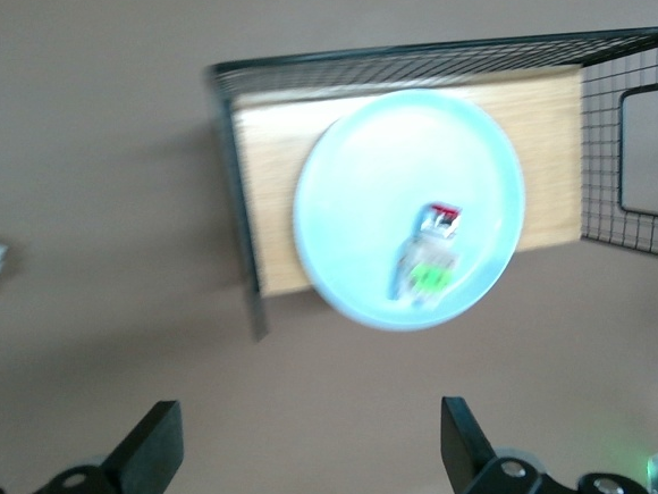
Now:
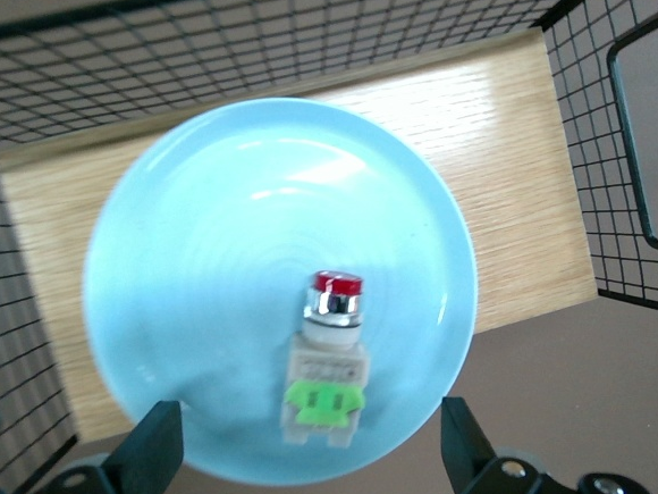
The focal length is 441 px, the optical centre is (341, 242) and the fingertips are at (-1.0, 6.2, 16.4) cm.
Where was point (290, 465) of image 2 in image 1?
[398, 316]
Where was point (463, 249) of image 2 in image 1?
[517, 198]
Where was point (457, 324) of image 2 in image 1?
[505, 244]
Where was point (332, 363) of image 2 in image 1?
[439, 257]
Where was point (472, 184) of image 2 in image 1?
[523, 159]
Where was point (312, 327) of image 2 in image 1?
[428, 235]
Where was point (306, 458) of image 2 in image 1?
[407, 313]
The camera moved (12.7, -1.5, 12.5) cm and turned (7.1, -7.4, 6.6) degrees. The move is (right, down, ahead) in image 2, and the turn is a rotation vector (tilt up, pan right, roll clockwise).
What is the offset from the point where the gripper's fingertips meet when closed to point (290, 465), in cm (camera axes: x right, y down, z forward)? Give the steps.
Match in image 1: (398, 316)
Lens distortion: small
Without the rotation = (398, 316) rotated by (-7.1, 7.4, -6.6) degrees = (472, 366)
Disparity in x = 472 - 290 = 182 px
Pixels from centre = 472 - 341 = 131 px
Depth = (focal length × move right - pixels from centre × move ahead) / disparity = (441 × 12.7 - 131 × 12.5) / 182 = (5600.7 - 1637.5) / 182 = 3963.2 / 182 = 21.8 cm
Right of the camera = (x - centre x) × depth / focal length = (290 - 341) × 21.8 / 441 = -2.5 cm
Down from the camera = (y - centre y) × depth / focal length = (465 - 242) × 21.8 / 441 = 11.0 cm
From the fingertips = (right, down, depth) - fingertips = (-2.5, 11.0, 21.8) - (-1.0, 6.2, 16.4) = (-1.5, 4.8, 5.4) cm
Would closing now pinch that exact spot? no
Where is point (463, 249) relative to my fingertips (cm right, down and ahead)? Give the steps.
Match in image 1: (517, 198)
Lens distortion: small
Without the rotation = (517, 198) rotated by (-7.1, 7.4, -6.6) degrees = (582, 227)
Disparity in x = 582 - 463 = 119 px
Pixels from centre = 582 - 341 = 241 px
Depth = (focal length × move right - pixels from centre × move ahead) / disparity = (441 × 12.7 - 241 × 12.5) / 119 = (5600.7 - 3012.5) / 119 = 2588.2 / 119 = 21.7 cm
Right of the camera = (x - centre x) × depth / focal length = (463 - 341) × 21.7 / 441 = 6.0 cm
Down from the camera = (y - centre y) × depth / focal length = (249 - 242) × 21.7 / 441 = 0.3 cm
From the fingertips = (right, down, depth) - fingertips = (6.0, 0.3, 21.7) - (-1.0, 6.2, 16.4) = (7.0, -5.9, 5.3) cm
Would closing now pinch that exact spot? no
